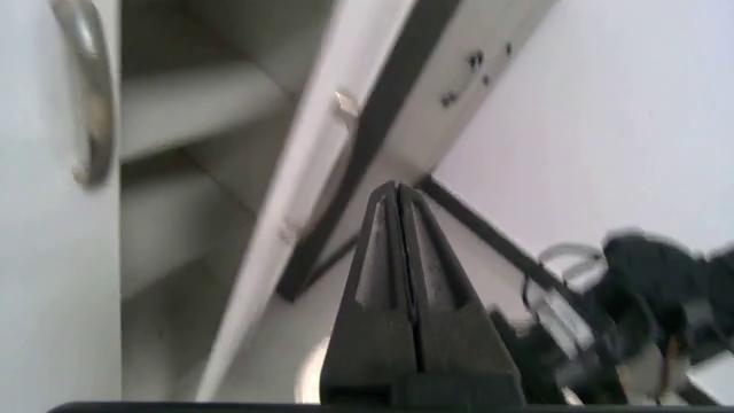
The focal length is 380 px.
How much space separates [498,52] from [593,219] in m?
0.610

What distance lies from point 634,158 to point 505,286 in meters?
0.519

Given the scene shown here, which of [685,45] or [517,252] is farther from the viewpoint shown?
[517,252]

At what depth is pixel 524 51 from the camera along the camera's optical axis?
994mm

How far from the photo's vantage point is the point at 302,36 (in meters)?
0.410

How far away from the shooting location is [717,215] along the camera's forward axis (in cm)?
93.4

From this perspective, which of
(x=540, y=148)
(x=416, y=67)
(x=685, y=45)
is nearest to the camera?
(x=416, y=67)

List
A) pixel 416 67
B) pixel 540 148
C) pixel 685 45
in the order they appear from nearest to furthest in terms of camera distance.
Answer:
pixel 416 67 < pixel 685 45 < pixel 540 148

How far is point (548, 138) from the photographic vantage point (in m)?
1.057

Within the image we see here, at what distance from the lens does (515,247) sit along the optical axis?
1.250 meters

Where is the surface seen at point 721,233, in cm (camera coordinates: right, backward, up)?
(92.9, -94.5, -5.9)

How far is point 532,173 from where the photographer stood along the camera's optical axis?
1.123m

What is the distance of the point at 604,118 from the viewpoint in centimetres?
96.9

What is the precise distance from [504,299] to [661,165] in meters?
0.558

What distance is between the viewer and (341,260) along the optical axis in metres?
1.024

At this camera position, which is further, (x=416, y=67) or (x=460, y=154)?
(x=460, y=154)

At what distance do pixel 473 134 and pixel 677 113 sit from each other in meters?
0.502

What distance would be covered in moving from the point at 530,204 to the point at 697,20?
57.8 cm

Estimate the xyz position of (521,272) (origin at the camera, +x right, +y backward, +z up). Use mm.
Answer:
(544, -1275, -212)

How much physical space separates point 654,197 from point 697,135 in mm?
180

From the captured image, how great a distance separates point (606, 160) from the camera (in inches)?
39.74

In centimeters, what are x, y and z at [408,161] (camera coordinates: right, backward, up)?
(10.1, -82.7, 11.0)
